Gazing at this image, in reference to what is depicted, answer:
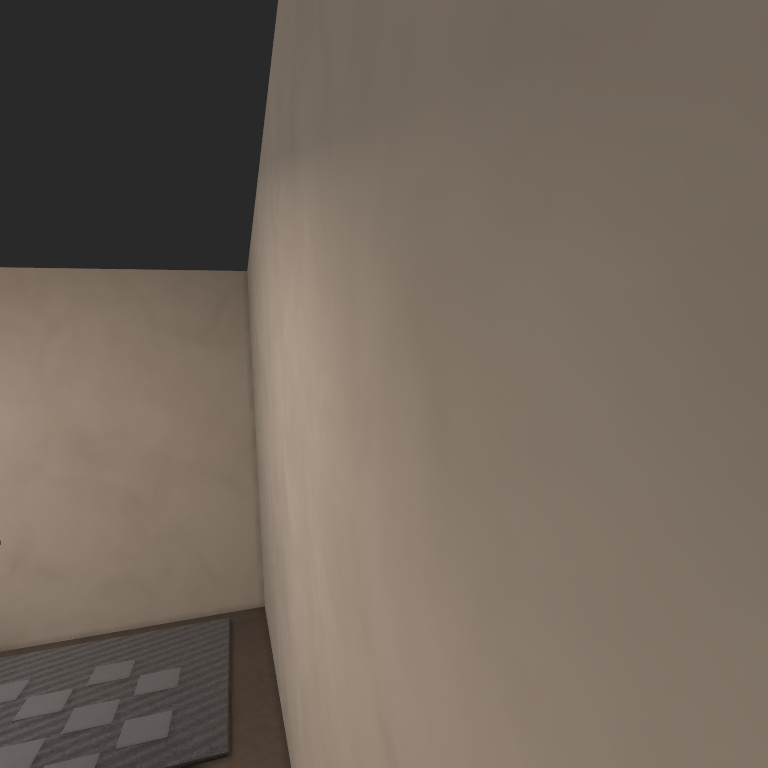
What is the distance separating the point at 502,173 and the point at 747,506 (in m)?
0.227

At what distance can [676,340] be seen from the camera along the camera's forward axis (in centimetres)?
19.7

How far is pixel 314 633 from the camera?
4.082ft

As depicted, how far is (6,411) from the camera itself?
3.463 meters

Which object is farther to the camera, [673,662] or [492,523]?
[492,523]

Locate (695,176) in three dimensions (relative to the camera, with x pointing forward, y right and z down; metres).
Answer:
(0.186, 0.114, -0.076)

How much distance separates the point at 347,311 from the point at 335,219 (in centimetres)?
15.7

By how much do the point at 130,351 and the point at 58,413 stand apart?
2.088ft

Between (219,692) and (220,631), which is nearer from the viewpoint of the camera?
(219,692)

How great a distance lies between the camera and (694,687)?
0.197m

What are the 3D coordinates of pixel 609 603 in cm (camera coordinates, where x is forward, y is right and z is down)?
(24.0, 10.7, 10.4)

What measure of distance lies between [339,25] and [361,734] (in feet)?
3.404

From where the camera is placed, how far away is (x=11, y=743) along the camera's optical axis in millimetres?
2396

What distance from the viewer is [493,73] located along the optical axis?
1.039 feet

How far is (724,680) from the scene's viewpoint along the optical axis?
0.605 ft

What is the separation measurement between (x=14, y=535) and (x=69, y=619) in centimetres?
69.3

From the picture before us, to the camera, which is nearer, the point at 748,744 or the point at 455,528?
the point at 748,744

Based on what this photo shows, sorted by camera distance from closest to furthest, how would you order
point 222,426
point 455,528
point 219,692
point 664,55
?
point 664,55, point 455,528, point 219,692, point 222,426

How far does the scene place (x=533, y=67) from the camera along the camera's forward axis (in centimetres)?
27.7

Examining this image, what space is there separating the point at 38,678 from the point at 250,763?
164.8 cm

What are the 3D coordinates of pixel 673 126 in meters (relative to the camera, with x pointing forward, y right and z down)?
(0.194, 0.111, -0.098)

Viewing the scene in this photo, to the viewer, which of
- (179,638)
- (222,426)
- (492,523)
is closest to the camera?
(492,523)

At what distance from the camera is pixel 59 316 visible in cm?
357.8
